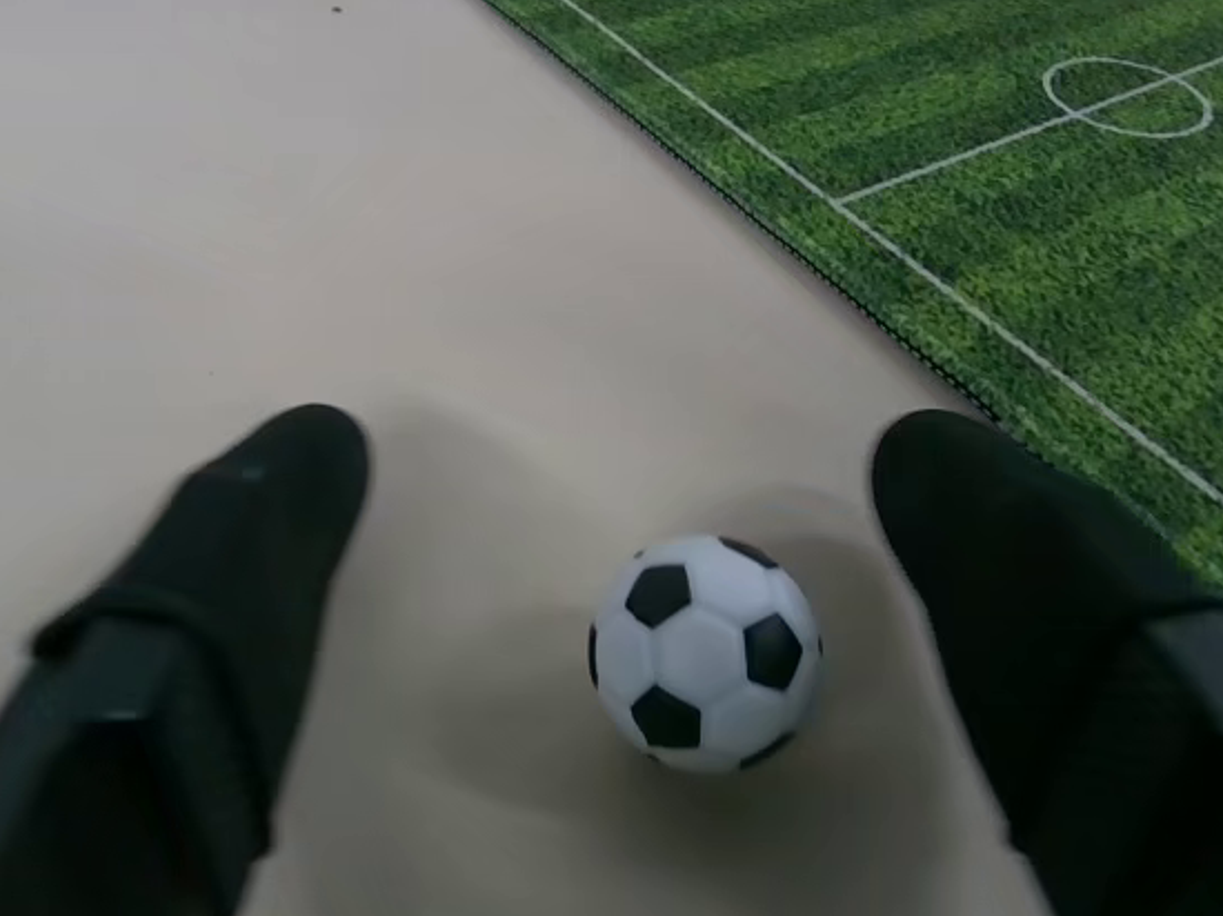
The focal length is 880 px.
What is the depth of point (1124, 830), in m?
0.07
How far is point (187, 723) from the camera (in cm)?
6.5
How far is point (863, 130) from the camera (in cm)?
17.5
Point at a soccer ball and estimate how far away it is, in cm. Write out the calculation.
Pixel: (708, 652)
Edge pixels: (605, 598), (805, 710)
Span in the image = sqrt((805 - 605)^2 + (710 - 598)^2) = 229 px
True span: about 2.1 cm
Depth = focal length * true span / span in the image = 880 * 2.1 / 229 = 8.1 cm
